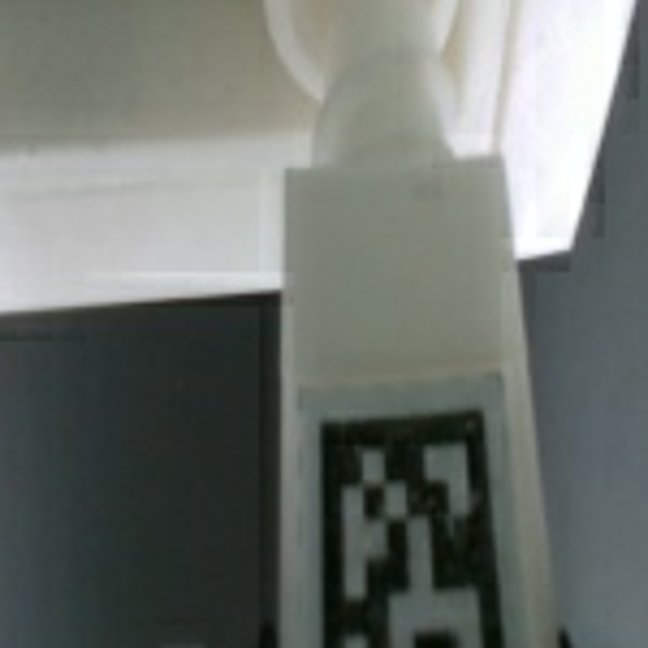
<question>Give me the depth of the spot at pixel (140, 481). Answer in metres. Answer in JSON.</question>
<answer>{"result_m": 0.246}</answer>
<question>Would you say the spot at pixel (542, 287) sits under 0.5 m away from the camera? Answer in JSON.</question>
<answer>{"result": true}</answer>
